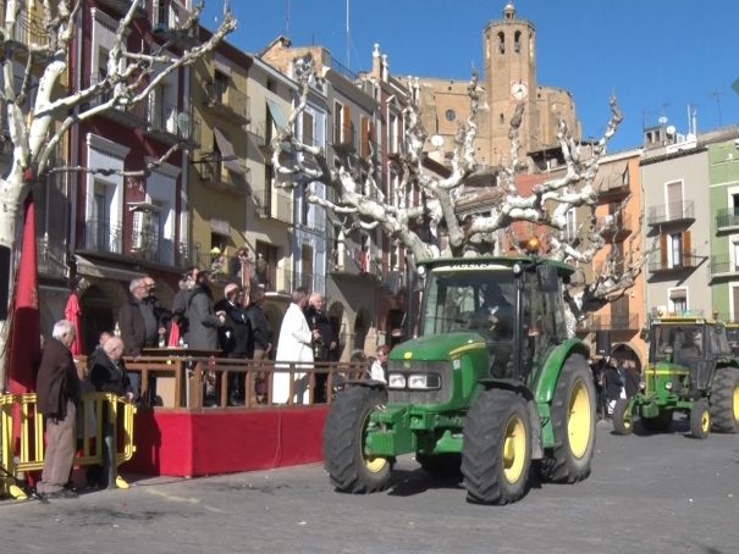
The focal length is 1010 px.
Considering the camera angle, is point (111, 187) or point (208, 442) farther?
point (111, 187)

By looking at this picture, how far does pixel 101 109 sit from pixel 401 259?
35.9m

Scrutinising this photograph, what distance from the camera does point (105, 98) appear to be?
24701 millimetres

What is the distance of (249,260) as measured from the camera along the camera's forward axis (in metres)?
34.0

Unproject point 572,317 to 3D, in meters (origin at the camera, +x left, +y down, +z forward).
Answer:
(-5.21, 1.05, 25.92)

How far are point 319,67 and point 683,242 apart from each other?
70.0 ft

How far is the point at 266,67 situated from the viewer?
118 ft

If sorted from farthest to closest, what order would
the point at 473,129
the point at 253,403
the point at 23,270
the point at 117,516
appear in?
the point at 473,129 > the point at 253,403 > the point at 23,270 > the point at 117,516

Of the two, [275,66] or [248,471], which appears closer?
[248,471]

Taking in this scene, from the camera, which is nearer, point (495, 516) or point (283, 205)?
point (495, 516)

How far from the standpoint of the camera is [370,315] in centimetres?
4429

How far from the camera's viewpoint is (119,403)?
35.4ft

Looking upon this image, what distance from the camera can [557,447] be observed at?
35.9 feet

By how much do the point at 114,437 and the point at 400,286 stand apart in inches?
1410

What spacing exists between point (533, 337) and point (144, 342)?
4633mm

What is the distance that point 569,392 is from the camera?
1114 centimetres

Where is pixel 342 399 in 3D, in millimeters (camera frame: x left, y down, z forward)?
(275, 1254, 10286)

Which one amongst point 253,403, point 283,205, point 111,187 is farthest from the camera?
point 283,205

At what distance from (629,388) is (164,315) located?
621 inches

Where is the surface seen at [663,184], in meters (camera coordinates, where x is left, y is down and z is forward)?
(-14.80, -4.64, 50.79)

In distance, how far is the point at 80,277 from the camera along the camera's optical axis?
25304mm

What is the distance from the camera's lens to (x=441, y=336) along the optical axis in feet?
34.7

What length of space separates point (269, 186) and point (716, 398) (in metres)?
20.5
